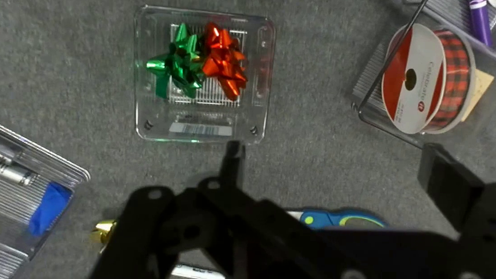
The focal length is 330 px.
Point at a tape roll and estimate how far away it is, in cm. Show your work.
Pixel: (428, 78)
Endpoints: (402, 131), (456, 35)
Apparent size = √((456 - 402)² + (131 - 35)²) = 110 px
Physical size ≈ 9.3 cm
Depth = focal length · physical size / apparent size = 330 · 9.3 / 110 = 27.9 cm
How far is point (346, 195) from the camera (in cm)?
39.2
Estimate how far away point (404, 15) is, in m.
0.33
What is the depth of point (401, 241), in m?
0.09
